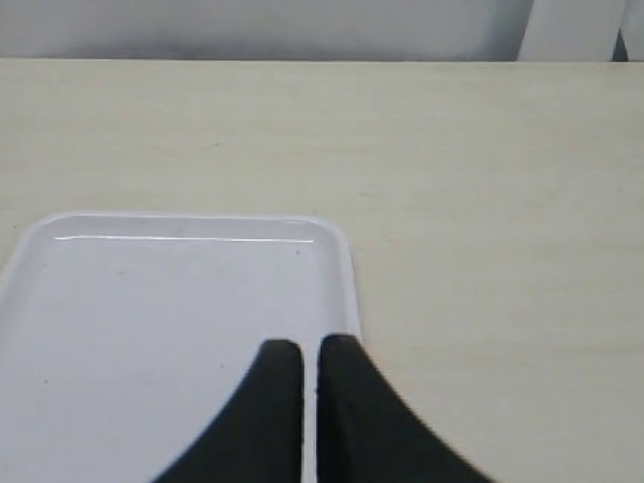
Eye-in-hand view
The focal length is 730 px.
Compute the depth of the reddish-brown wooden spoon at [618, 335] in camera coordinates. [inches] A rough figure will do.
I don't see the reddish-brown wooden spoon anywhere in the frame.
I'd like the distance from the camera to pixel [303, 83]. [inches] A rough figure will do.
It's about 24 inches away.
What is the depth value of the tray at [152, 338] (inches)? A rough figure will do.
Somewhere near 14 inches.
